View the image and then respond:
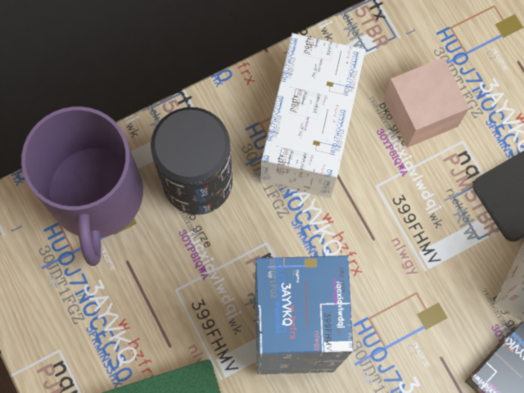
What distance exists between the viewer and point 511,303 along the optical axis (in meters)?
0.89

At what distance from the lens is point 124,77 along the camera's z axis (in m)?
1.55

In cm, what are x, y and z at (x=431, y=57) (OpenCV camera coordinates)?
(16.5, -13.5, 99.5)

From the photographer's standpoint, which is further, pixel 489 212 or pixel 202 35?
pixel 202 35

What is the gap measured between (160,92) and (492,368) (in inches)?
36.43

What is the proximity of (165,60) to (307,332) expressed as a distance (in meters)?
0.90

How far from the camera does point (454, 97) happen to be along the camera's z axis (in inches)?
36.52

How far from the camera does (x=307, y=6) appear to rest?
165.7cm

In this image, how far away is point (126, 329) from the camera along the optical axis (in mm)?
926

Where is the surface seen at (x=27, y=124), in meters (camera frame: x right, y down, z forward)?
(-0.351, -0.107, 1.529)

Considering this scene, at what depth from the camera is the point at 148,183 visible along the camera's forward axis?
3.151 ft

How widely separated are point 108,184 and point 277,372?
23.5cm

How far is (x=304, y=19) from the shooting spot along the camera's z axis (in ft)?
5.58

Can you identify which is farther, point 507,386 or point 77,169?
point 77,169

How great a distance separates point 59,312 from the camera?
0.93m

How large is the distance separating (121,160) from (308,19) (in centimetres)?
81.9

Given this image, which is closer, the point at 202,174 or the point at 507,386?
the point at 202,174
